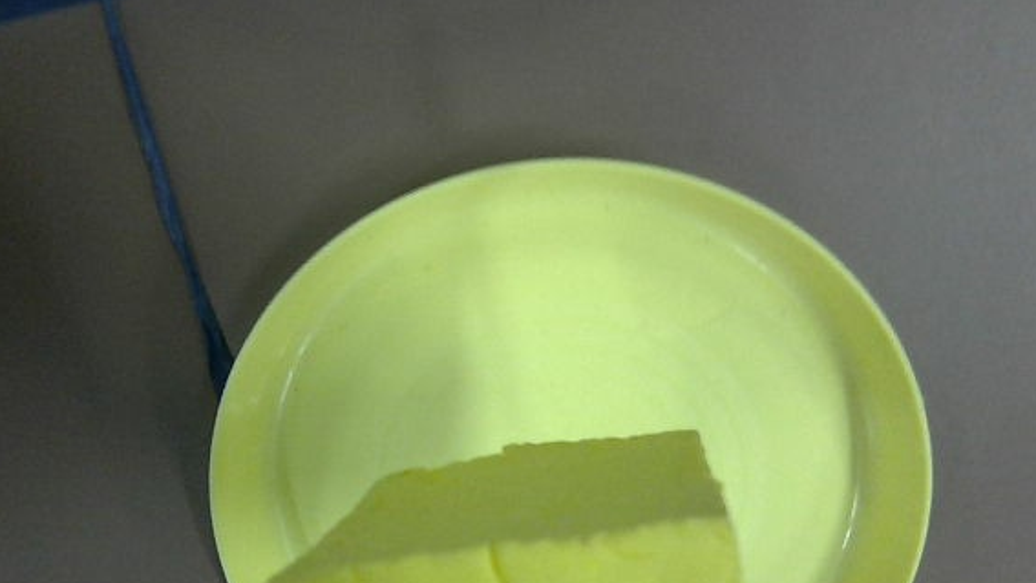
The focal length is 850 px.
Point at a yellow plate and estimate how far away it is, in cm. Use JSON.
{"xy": [550, 300], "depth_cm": 23.1}
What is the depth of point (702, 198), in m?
0.22
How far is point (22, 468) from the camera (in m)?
0.25
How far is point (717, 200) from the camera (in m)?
0.21
